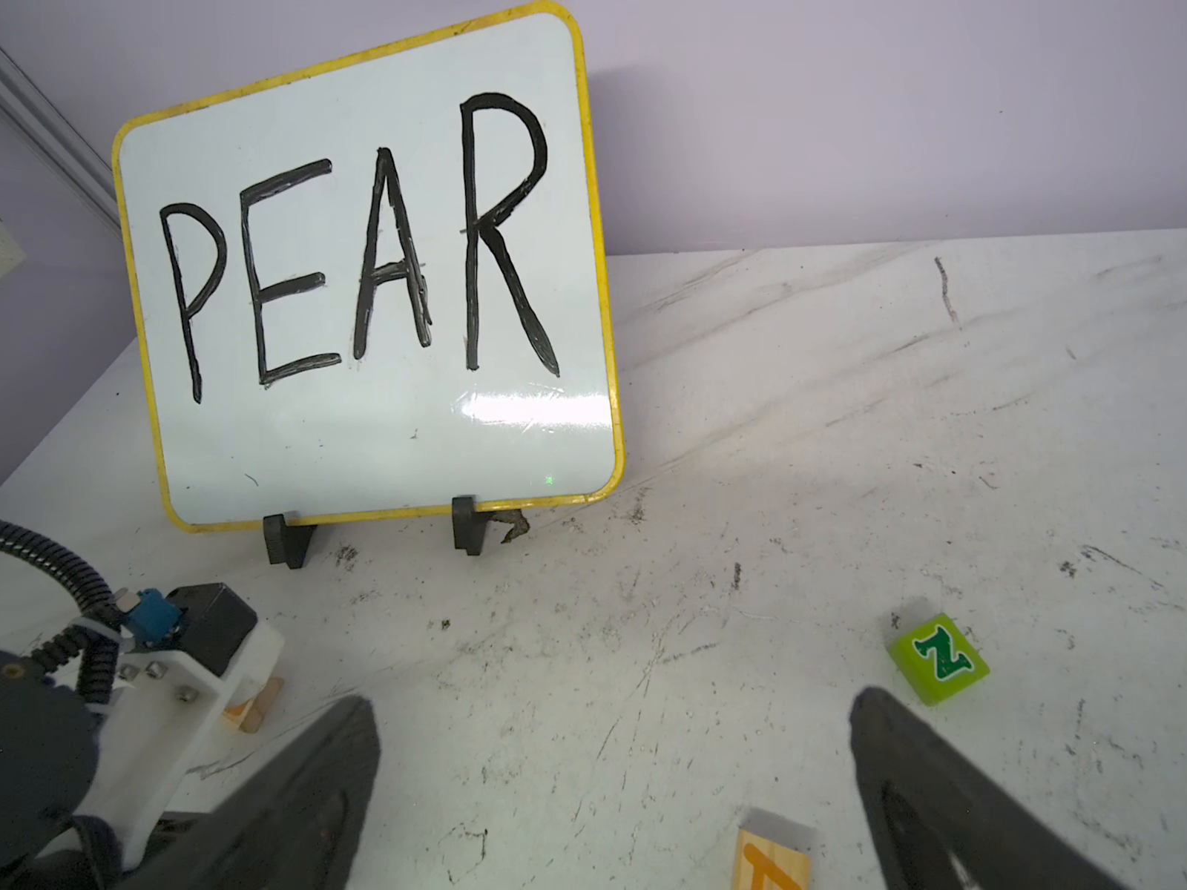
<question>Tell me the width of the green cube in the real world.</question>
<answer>1.3 in</answer>
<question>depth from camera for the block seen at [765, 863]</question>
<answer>8.4 in</answer>
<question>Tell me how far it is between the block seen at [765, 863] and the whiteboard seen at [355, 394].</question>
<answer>13.1 in</answer>
